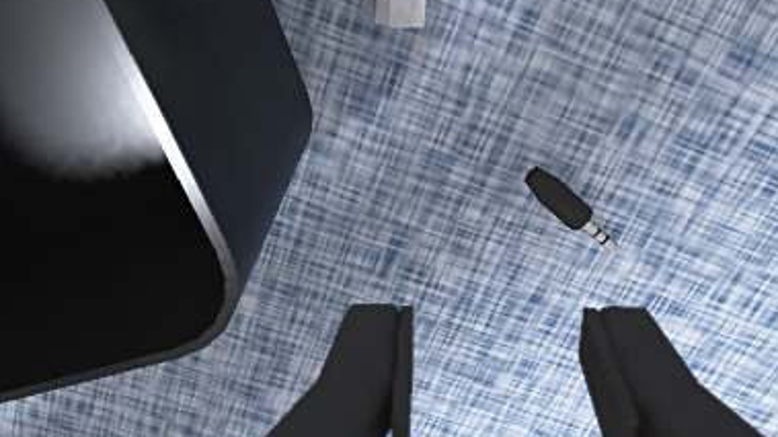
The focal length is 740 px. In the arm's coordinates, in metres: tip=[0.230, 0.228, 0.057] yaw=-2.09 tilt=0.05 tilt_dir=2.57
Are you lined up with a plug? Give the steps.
Plug: pixel (565, 206)
Spot straight below the gripper: (472, 119)
Offset right in the image ≈ 0.026 m
Offset up in the image ≈ -0.021 m
Image right, in the arm's axes = (cos(yaw), sin(yaw)) = (cos(-2.09), sin(-2.09)) = (-0.496, -0.868)
Image up, in the arm's axes = (-sin(yaw), cos(yaw)) = (0.868, -0.496)
Move = offset right × image right + offset up × image up = 0.026 × (-0.496, -0.868) + (-0.021) × (0.868, -0.496) = (-0.031, -0.012) m
Target = tip + move = (0.230, 0.228) + (-0.031, -0.012) = (0.199, 0.216) m
Distance to move = √((-0.031)² + (-0.012)²) = 0.033 m
Lined up (within 0.02 m)? 0.033 ≥ 0.02, so no
